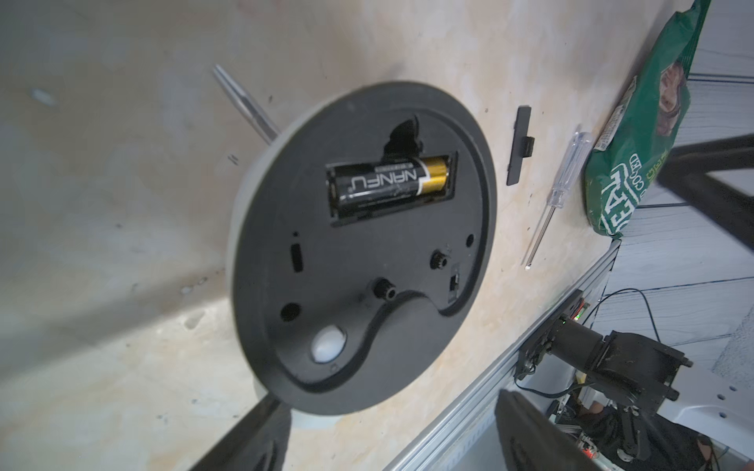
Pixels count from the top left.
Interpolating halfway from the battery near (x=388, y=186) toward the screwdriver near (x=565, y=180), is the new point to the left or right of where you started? Right
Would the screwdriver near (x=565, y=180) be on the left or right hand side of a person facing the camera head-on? Left
